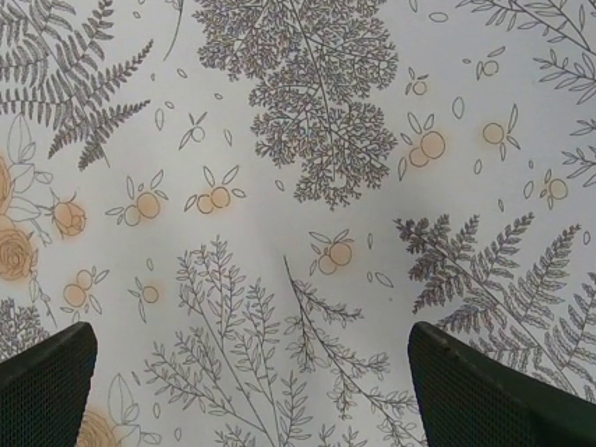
**Between the spot at x=30, y=429 and the spot at x=406, y=316, how far is it? (Unit: centimeters)**
17.0 cm

**Between the spot at x=489, y=105 and the spot at x=116, y=73, how far is it? (Unit: centimeters)**
17.0 cm

**Between the spot at x=50, y=271 and the spot at x=325, y=113, how far is it? (Unit: centimeters)**
15.8 cm

**Looking at this photo, what's the depth of the spot at x=406, y=316? (Unit: centimeters)**
23.8 cm

